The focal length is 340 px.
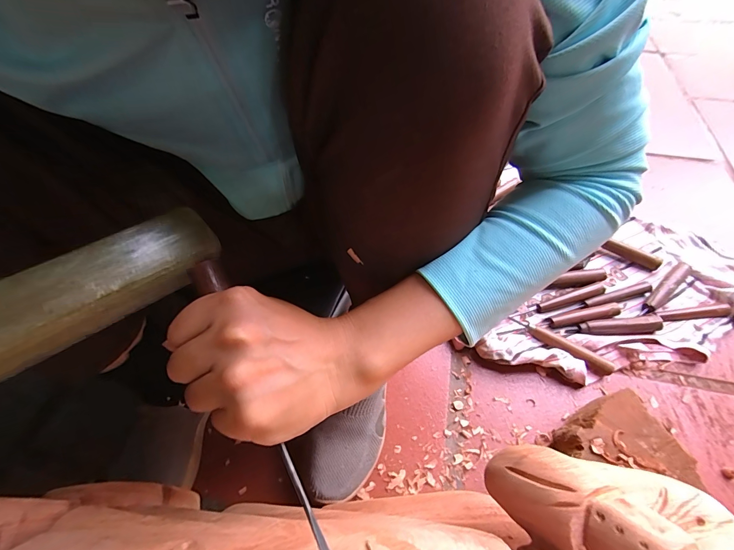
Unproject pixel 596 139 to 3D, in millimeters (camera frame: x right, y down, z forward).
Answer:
(122, -72, 182)

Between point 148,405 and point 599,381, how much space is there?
0.56 meters

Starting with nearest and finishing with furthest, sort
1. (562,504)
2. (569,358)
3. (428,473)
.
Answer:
(562,504), (428,473), (569,358)

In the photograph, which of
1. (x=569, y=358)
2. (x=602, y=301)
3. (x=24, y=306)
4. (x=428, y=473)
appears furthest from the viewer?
(x=602, y=301)

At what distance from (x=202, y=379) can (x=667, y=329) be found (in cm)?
60.9

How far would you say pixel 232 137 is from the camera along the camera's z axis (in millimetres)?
243

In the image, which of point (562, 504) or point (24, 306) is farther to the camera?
point (562, 504)

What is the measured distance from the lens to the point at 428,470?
405 mm

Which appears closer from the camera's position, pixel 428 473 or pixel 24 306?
pixel 24 306

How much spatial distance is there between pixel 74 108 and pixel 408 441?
432mm

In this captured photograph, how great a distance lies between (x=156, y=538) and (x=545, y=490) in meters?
0.22

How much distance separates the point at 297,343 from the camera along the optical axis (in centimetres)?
17.7

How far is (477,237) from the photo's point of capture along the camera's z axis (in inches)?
8.20

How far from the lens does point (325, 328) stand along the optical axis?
0.19 metres

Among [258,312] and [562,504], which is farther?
[562,504]

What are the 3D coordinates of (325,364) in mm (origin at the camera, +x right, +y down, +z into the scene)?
(-22, 47, 182)

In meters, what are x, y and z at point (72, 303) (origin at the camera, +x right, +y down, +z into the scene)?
(-0.133, 0.013, 0.156)

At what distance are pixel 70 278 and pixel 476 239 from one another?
21.0cm

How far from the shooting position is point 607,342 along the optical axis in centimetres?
49.4

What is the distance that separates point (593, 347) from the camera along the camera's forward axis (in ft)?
1.60

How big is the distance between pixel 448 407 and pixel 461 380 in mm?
40

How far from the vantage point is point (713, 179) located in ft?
2.51

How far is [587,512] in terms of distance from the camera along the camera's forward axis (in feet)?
0.61
